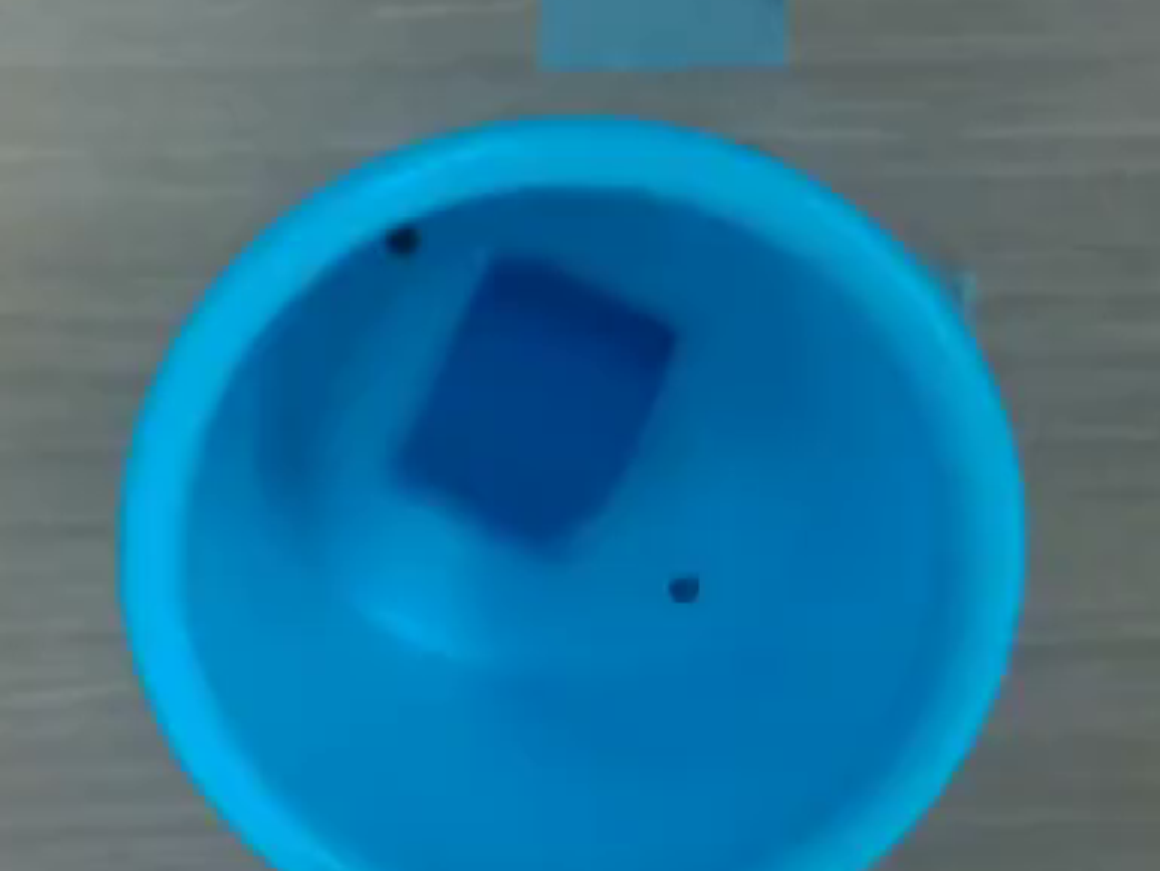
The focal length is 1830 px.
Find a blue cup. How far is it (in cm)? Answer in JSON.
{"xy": [573, 510], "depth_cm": 27.1}
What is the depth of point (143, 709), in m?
0.295
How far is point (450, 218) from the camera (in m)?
0.260
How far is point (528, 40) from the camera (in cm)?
25.9
